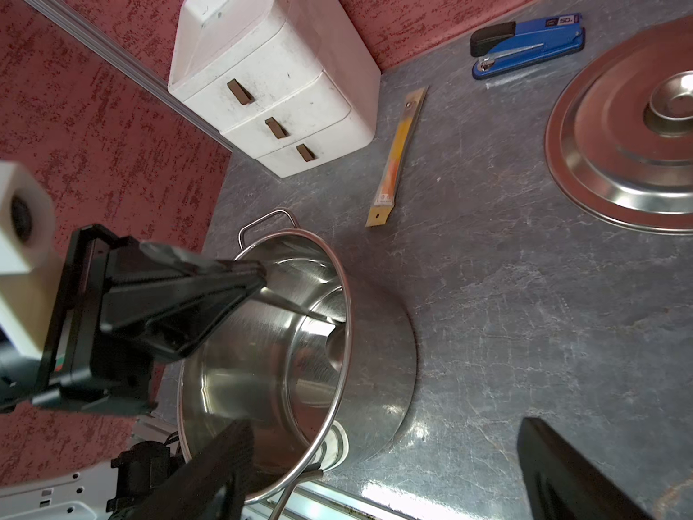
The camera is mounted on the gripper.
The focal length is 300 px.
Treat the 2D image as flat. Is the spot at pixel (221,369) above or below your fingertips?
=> above
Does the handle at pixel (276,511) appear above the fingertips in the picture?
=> no
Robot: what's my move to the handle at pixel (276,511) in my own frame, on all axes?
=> left 8.7 centimeters; down 19.1 centimeters; forward 7.5 centimeters
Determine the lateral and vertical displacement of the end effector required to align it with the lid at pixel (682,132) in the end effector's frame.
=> right 31.3 centimeters; up 6.4 centimeters
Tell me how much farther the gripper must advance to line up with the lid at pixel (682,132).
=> 28.2 centimeters
